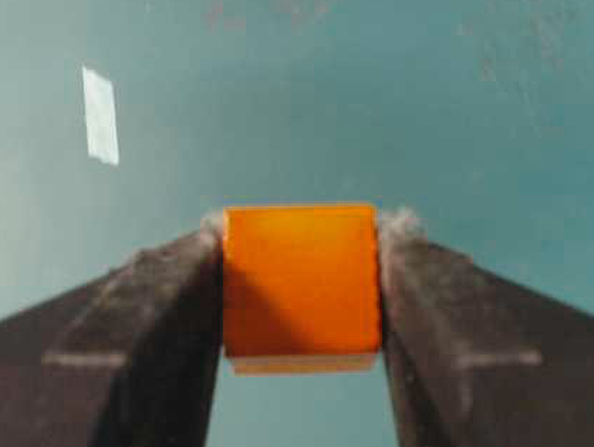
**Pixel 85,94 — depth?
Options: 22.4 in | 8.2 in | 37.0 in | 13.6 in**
13.6 in

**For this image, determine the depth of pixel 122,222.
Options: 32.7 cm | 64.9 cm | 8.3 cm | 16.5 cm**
32.7 cm

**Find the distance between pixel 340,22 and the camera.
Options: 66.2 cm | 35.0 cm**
35.0 cm

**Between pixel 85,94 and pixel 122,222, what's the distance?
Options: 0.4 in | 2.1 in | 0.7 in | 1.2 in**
2.1 in

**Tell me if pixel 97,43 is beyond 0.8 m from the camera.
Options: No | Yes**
No

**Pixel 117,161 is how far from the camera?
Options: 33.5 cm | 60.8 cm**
33.5 cm

